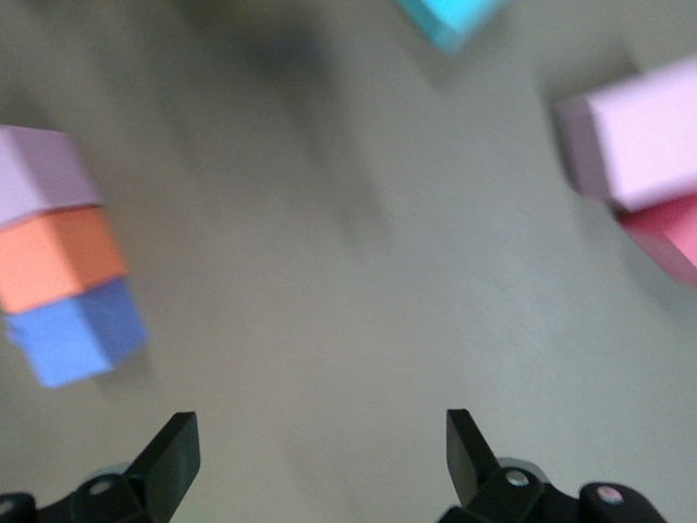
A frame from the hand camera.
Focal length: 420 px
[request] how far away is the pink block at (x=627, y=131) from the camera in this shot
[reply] 9.6 inches.
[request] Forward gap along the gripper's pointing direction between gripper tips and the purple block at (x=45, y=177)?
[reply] 5.8 inches.
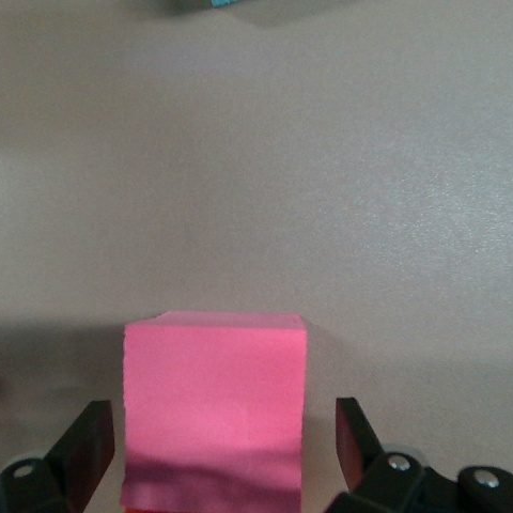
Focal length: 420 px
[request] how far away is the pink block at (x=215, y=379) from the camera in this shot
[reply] 5.2 inches.
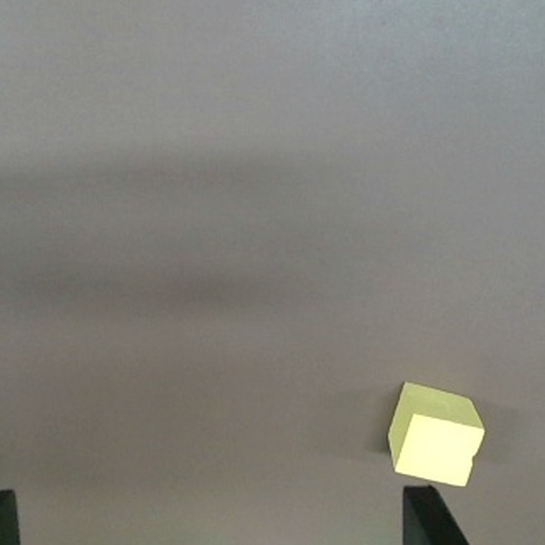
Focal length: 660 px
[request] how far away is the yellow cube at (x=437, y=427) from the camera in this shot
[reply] 21.6 inches.
